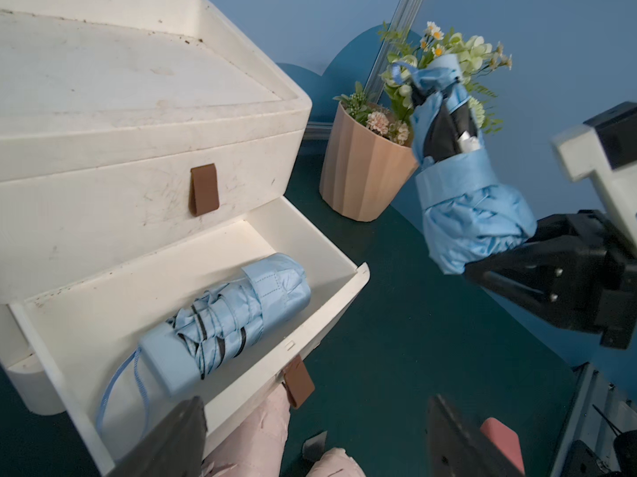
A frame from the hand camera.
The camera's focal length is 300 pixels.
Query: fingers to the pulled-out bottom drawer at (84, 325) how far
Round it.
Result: Roughly 9 in.
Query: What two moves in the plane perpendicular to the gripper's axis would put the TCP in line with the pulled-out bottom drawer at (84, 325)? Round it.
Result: Left by 7 in; down by 3 in.
